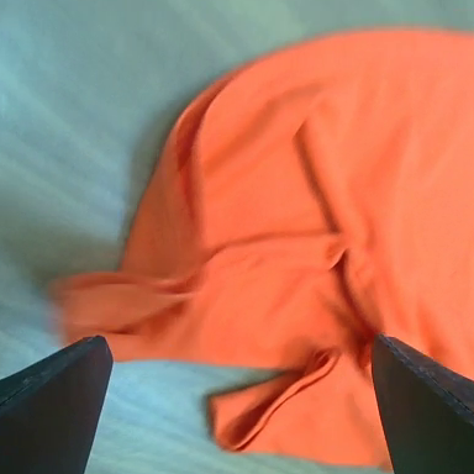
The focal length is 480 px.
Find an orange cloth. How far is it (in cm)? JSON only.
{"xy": [338, 198], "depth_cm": 27.5}
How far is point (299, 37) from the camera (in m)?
0.236
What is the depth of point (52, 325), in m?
0.210
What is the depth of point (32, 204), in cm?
19.3
